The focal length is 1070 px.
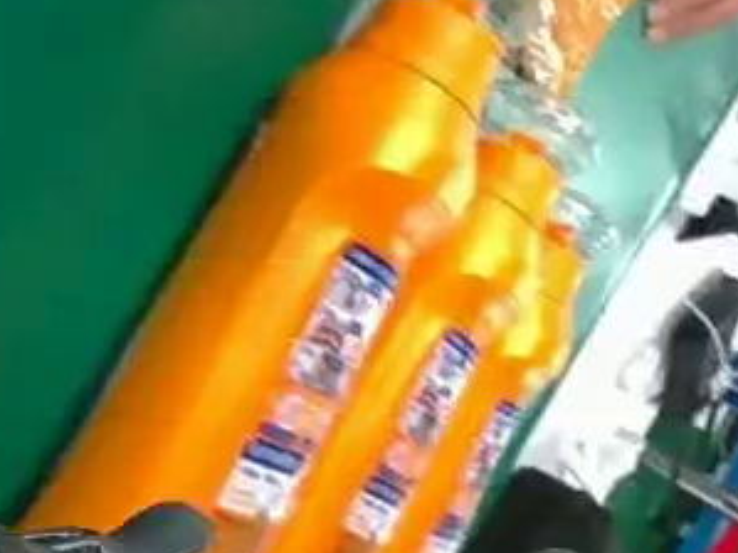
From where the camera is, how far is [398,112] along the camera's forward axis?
1.155 feet

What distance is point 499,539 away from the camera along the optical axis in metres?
0.846

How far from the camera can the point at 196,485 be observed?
1.104 ft

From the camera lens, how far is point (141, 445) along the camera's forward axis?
33.3cm

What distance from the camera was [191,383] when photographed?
33.5 centimetres

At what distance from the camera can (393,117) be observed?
1.151 feet
